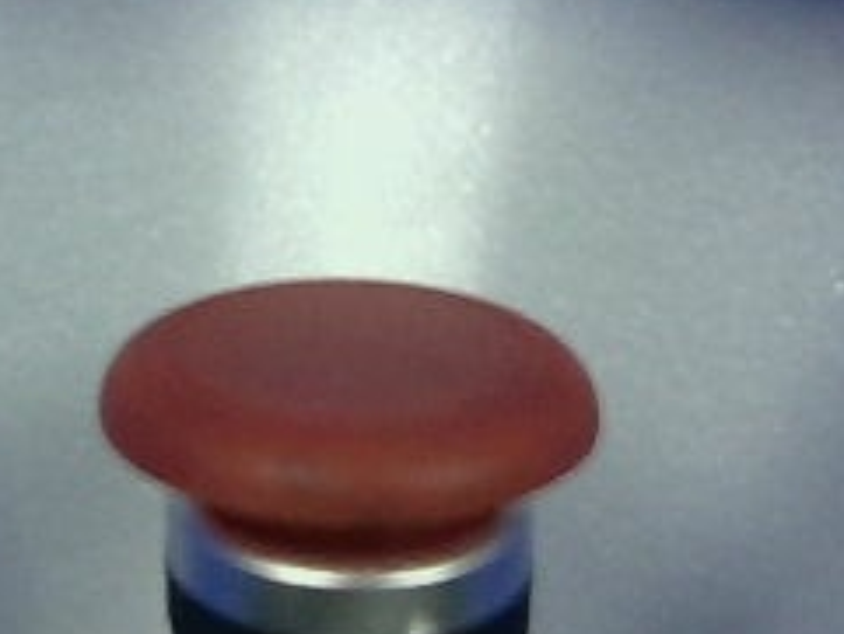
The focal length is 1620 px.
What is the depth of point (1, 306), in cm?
17.4
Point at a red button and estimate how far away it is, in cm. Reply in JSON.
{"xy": [344, 418], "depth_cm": 12.9}
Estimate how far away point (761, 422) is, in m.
0.175
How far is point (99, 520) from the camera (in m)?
0.180
